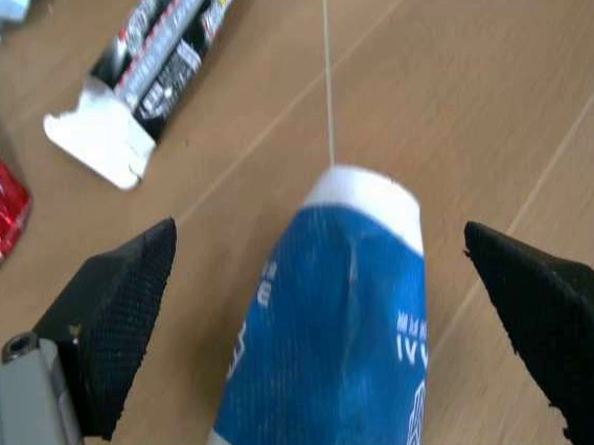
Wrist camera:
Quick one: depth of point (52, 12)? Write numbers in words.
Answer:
Thirty centimetres
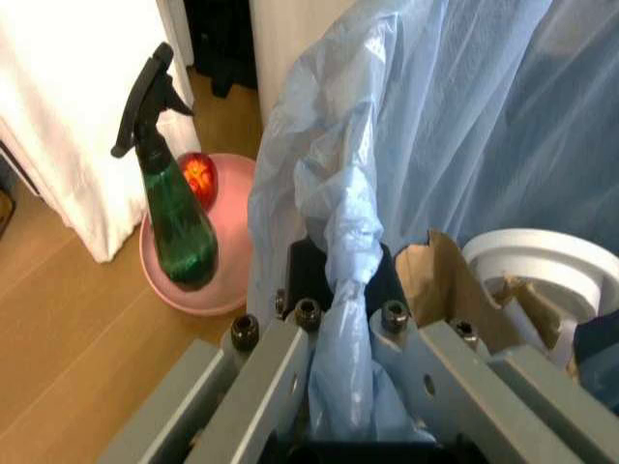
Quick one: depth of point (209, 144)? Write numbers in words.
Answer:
Fifty-seven centimetres
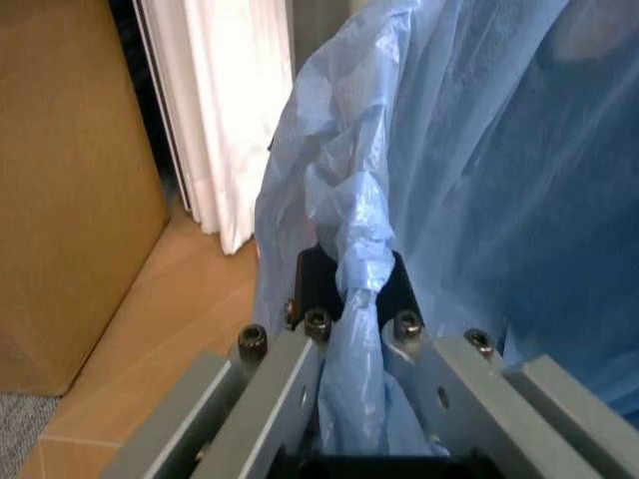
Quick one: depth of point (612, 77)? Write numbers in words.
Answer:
Seventeen centimetres
